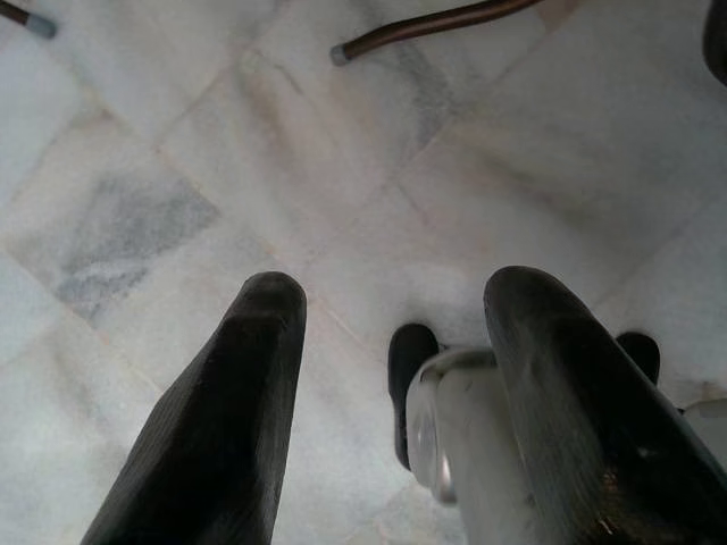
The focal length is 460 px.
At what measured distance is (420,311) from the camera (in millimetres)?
642

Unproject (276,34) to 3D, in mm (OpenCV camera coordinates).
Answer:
(-120, -331, 658)

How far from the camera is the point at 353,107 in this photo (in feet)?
2.141

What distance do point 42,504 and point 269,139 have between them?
0.604 meters

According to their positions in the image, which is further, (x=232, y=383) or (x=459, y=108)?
(x=459, y=108)

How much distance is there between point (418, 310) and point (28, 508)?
2.009 ft

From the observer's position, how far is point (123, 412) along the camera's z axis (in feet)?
2.163

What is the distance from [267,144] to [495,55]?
33.9 centimetres

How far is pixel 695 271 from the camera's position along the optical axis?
0.628m

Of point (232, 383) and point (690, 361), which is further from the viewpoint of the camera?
point (690, 361)

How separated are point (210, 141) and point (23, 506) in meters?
0.577

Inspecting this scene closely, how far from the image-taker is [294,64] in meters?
0.656

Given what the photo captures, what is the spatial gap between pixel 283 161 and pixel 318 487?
451 mm

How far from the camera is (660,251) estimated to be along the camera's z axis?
0.631 m

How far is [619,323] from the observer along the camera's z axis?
2.073 ft

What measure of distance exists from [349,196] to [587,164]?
1.081 ft

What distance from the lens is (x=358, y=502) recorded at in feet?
2.107

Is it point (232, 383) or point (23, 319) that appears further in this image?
point (23, 319)

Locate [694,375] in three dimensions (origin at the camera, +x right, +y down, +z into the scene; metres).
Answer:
(0.444, 0.139, 0.626)

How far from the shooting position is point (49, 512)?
26.24 inches

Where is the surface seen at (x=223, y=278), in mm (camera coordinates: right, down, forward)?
(-193, 10, 654)
